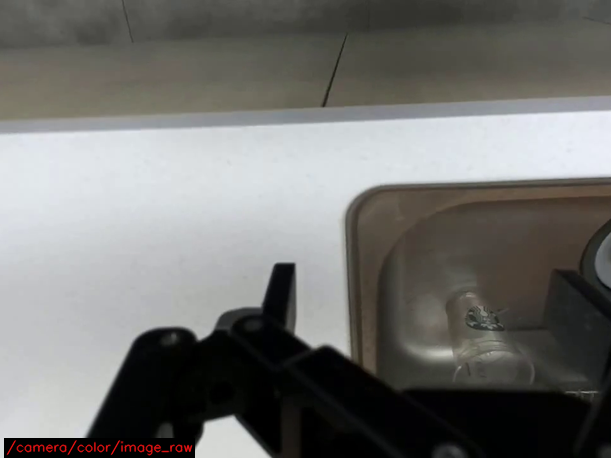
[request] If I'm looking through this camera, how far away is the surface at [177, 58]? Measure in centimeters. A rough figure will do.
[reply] Around 84 cm.
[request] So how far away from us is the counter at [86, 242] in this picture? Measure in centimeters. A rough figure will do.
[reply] Around 45 cm.
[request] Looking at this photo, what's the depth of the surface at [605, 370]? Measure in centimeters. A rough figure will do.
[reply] Around 12 cm.
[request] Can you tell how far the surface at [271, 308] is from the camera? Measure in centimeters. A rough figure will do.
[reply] Around 13 cm.
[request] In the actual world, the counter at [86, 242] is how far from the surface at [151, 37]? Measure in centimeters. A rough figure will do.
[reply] Around 88 cm.
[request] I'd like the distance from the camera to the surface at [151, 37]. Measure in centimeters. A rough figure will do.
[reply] Around 117 cm.
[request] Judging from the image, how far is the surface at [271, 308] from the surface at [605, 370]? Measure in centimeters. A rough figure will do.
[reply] Around 9 cm.
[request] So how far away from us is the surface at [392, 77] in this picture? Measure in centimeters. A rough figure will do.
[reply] Around 55 cm.
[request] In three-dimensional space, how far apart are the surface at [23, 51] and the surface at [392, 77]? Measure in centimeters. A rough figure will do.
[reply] Around 101 cm.
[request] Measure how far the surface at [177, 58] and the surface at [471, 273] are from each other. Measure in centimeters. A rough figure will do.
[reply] Around 62 cm.
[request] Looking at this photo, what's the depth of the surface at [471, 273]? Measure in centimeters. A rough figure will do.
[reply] Around 65 cm.
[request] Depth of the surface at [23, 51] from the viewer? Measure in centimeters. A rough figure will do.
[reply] Around 116 cm.
